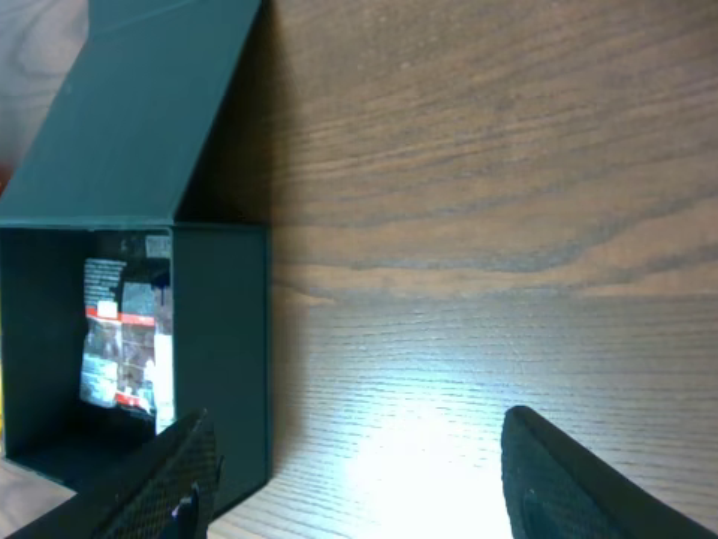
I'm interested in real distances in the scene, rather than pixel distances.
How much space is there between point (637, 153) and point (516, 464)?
188 millimetres

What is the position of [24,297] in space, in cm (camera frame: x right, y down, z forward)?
(-25.9, 2.1, 36.9)

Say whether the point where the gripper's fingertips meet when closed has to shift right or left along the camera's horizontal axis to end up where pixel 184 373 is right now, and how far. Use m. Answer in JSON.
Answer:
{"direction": "left", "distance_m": 0.096}

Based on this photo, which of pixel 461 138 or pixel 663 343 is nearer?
pixel 663 343

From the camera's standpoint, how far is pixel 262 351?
0.326 meters

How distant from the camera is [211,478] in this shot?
0.303 ft

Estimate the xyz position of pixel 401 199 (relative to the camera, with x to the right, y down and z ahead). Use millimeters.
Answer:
(24, -40, 280)

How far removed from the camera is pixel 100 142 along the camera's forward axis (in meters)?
0.323

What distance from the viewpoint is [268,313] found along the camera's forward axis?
32.9 centimetres

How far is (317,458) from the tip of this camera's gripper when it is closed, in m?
0.242

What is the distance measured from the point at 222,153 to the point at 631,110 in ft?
0.836

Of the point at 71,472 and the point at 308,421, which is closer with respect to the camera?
the point at 308,421

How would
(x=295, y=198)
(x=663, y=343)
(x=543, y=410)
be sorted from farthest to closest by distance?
1. (x=295, y=198)
2. (x=543, y=410)
3. (x=663, y=343)

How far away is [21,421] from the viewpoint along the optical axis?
373 mm

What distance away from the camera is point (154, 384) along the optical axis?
1.218ft

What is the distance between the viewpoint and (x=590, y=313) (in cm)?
23.5

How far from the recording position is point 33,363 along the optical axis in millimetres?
378

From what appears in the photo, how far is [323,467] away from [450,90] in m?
0.244

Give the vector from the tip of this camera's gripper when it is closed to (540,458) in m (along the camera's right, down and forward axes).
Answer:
(0.030, -0.005, -0.018)

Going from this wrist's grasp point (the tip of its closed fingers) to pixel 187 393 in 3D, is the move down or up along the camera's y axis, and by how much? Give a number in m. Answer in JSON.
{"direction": "down", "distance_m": 0.036}

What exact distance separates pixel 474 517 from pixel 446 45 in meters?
0.259

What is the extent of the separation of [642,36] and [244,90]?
0.777 ft

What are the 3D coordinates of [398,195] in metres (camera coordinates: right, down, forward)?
(0.023, -0.043, 0.280)

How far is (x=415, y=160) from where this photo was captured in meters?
0.275

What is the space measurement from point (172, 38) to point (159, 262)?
16.3cm

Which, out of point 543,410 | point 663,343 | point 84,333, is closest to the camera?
point 663,343

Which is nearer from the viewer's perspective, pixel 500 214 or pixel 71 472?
pixel 500 214
